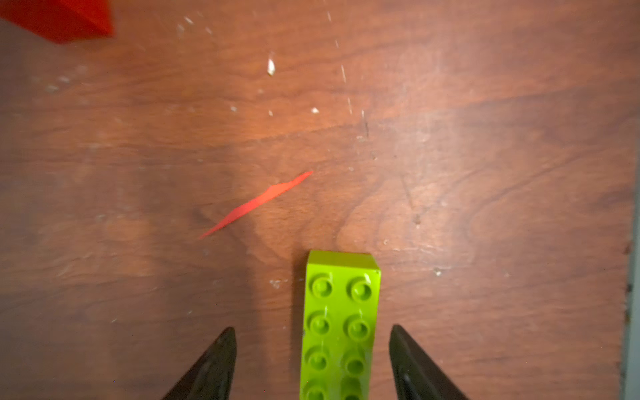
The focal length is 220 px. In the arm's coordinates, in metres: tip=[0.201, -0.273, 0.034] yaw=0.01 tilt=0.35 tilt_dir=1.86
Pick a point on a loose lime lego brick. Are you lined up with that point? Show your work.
Loose lime lego brick: pixel (341, 325)
Going straight down, the gripper lands at: (315, 332)
Error right in the image ≈ 0.011 m
Error up in the image ≈ 0.003 m
Image right, in the arm's axes = (cos(yaw), sin(yaw)) = (cos(0.01), sin(0.01)) = (1.000, 0.010)
Image up, in the arm's axes = (-sin(yaw), cos(yaw)) = (-0.010, 1.000)
Move = error right × image right + error up × image up = 0.011 × (1.000, 0.010) + 0.003 × (-0.010, 1.000) = (0.011, 0.003) m
New position = tip + move = (0.201, -0.273) + (0.011, 0.003) = (0.212, -0.270) m
Distance to move = √(0.011² + 0.003²) = 0.011 m
Lined up (within 0.02 m)? 0.011 < 0.02, so yes
